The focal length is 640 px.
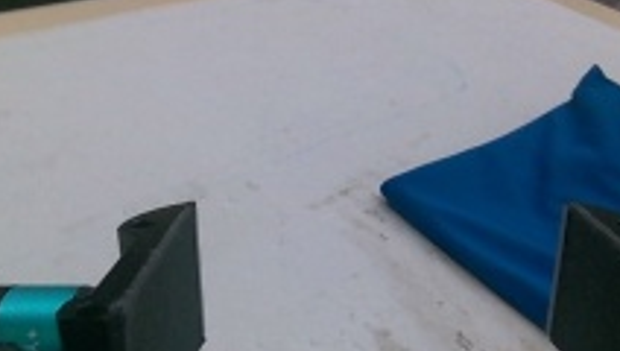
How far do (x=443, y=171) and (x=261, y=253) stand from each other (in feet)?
0.344

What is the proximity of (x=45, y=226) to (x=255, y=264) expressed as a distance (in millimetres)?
93

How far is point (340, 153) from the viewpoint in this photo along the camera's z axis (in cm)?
34.4

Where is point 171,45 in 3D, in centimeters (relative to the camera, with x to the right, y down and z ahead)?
(-9.1, -8.4, 42.9)

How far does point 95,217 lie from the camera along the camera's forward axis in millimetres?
283

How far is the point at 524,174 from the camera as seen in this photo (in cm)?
33.2

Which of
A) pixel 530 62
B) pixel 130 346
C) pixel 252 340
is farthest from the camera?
pixel 530 62

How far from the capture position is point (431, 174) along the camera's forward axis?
12.38 inches

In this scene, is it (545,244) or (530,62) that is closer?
(545,244)

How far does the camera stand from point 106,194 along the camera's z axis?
0.973ft

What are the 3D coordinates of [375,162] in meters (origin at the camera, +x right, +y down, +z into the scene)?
(0.035, -0.006, 0.342)

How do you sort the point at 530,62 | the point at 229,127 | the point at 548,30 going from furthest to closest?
the point at 548,30, the point at 530,62, the point at 229,127

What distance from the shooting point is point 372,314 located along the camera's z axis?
0.250 m

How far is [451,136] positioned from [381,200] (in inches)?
3.19

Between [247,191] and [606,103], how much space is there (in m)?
0.224

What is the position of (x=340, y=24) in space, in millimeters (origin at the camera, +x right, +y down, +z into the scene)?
(23, -111, 488)

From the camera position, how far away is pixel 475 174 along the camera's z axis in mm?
324

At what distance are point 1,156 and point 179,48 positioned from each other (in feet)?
0.495

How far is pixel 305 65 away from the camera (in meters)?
0.425

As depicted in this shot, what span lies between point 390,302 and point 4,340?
19.5 centimetres

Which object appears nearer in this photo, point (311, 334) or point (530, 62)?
point (311, 334)

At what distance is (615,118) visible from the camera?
372mm

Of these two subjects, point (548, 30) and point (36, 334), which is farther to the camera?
point (548, 30)
